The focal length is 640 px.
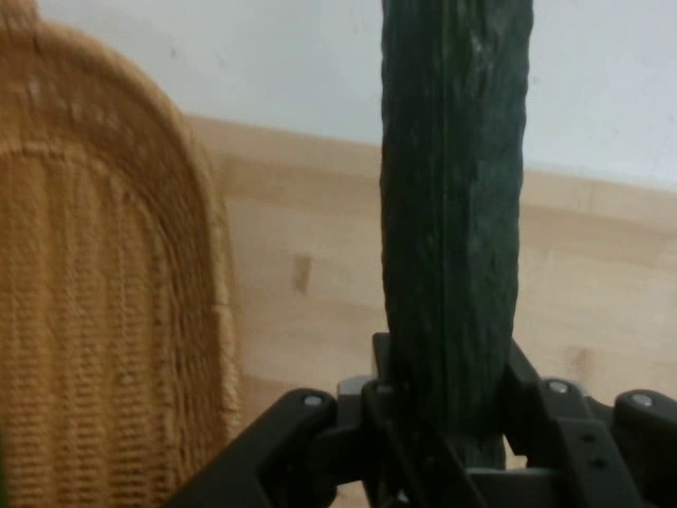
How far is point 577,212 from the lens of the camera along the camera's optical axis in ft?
1.155

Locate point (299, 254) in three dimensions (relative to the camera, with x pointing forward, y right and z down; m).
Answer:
(0.350, -0.022, 0.001)

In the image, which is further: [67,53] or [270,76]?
[270,76]

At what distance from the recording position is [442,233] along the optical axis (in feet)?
0.436

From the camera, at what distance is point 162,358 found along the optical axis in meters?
0.333

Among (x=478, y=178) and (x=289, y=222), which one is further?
(x=289, y=222)

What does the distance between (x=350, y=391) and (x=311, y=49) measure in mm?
273

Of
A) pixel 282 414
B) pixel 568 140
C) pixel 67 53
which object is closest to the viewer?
pixel 282 414

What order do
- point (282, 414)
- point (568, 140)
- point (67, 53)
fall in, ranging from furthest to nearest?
1. point (568, 140)
2. point (67, 53)
3. point (282, 414)

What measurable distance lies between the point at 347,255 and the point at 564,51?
172mm

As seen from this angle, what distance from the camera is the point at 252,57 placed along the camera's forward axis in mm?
371

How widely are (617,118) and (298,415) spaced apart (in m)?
0.307

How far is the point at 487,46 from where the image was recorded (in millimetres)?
122

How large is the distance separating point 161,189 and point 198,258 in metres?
0.055

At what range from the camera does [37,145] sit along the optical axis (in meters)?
0.353

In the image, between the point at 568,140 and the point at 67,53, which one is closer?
the point at 67,53

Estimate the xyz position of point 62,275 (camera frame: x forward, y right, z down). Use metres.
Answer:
(0.343, -0.147, 0.012)

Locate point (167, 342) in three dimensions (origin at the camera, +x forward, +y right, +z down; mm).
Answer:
(333, -89, 46)

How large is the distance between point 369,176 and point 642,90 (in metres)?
0.161

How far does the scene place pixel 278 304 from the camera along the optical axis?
345 millimetres

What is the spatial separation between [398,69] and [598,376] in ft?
0.861

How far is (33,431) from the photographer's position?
0.327 meters

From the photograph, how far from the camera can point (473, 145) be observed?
0.418 feet
